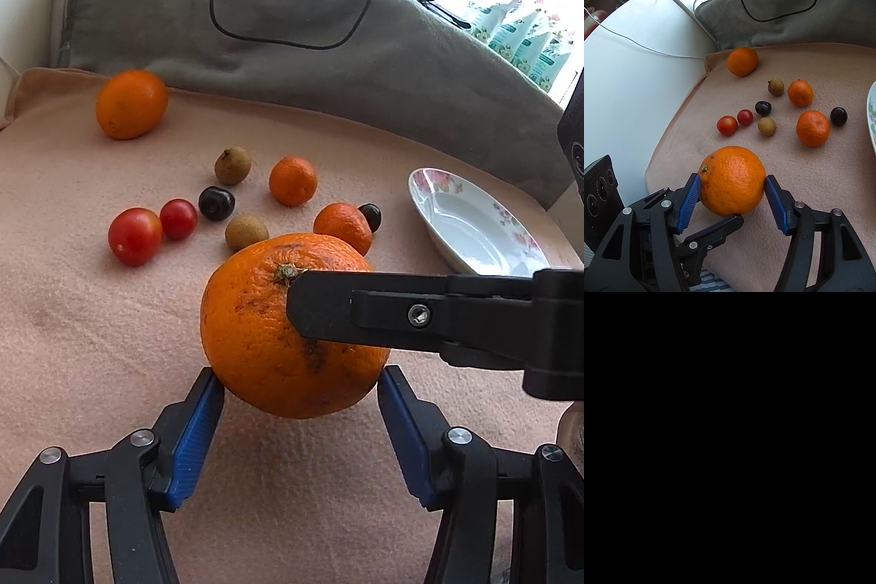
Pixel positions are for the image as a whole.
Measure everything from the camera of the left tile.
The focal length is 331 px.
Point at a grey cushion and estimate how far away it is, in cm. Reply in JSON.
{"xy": [308, 53], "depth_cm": 28.7}
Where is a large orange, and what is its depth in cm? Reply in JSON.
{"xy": [274, 327], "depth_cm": 9.7}
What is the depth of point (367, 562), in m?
0.10
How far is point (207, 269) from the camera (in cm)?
18.3
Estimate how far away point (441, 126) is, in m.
0.37
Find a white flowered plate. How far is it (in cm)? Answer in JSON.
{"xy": [473, 226], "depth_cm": 31.6}
